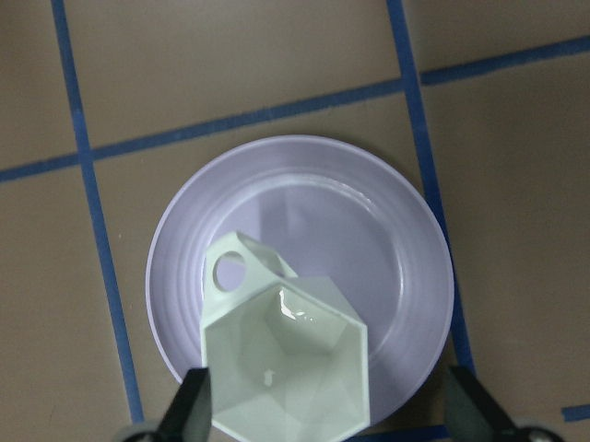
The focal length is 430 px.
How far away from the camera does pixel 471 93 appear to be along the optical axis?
0.889 feet

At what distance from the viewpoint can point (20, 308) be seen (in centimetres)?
31.5

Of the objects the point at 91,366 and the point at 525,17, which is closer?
the point at 525,17

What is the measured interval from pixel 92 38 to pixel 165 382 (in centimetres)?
24.8

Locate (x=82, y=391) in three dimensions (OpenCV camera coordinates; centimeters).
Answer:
(-15.7, 12.4, 31.1)

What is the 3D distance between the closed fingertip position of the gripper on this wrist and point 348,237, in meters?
0.129

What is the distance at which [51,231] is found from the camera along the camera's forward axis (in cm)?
30.9

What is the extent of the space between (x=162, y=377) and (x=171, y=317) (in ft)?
0.159

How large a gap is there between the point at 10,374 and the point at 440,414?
1.019 ft

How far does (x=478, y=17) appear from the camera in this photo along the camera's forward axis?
268 millimetres

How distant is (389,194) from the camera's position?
0.865ft

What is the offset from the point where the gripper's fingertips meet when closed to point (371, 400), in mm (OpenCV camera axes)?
(36, 57, 116)

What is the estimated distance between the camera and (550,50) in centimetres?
26.5

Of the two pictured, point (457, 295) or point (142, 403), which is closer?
point (457, 295)

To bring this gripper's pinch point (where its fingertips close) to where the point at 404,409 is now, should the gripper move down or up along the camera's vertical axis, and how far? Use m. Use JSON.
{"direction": "down", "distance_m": 0.066}

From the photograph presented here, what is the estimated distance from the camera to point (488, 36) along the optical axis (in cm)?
26.7

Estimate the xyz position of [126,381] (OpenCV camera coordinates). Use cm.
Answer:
(-12.2, 11.4, 30.6)

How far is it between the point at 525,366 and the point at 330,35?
0.815 ft

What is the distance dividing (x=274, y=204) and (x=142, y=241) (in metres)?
0.098

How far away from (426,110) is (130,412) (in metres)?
0.293

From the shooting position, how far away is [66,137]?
0.304m

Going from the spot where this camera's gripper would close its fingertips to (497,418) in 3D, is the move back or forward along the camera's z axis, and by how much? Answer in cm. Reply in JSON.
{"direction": "back", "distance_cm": 4.6}

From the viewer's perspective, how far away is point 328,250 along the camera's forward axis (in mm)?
282

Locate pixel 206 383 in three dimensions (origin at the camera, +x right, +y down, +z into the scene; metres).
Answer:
(-0.030, 0.052, 0.139)
